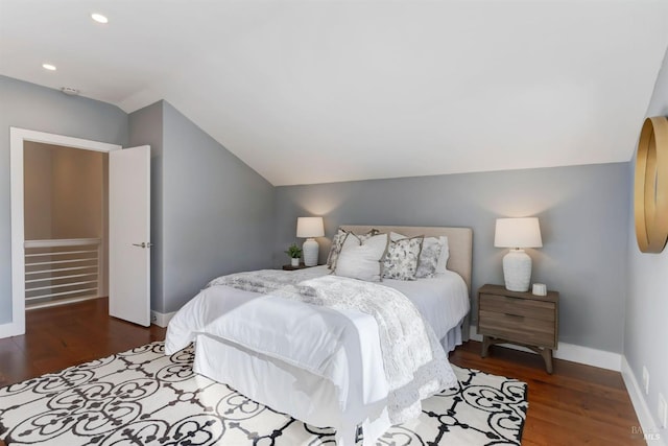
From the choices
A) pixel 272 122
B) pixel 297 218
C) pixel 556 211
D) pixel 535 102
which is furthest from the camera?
pixel 297 218

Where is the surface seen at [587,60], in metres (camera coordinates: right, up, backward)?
(1.59, 1.02, -2.09)

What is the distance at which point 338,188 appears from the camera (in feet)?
15.3

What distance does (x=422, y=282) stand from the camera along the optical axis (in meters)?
2.96

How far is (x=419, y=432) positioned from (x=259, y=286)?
1.43 meters

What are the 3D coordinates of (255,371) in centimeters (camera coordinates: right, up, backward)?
(-53, -101, -226)

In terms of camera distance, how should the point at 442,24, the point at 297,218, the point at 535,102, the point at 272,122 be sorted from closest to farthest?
the point at 442,24
the point at 535,102
the point at 272,122
the point at 297,218

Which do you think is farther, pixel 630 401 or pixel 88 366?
pixel 88 366

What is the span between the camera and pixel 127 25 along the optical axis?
254 centimetres

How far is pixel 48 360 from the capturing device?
2873mm

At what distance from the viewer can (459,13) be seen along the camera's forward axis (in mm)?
2041

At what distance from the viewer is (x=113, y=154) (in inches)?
163

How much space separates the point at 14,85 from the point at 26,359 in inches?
109

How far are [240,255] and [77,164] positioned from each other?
356 centimetres

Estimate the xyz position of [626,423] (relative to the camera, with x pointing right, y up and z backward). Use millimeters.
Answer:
(1811, -1239, -2059)

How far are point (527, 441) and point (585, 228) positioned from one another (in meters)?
1.97

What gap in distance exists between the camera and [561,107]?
2516 mm

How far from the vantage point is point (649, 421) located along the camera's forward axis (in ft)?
6.16

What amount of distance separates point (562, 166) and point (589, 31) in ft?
4.67

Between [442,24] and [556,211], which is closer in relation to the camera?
[442,24]

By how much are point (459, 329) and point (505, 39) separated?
8.27 feet

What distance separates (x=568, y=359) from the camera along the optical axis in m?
3.03

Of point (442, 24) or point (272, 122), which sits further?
point (272, 122)
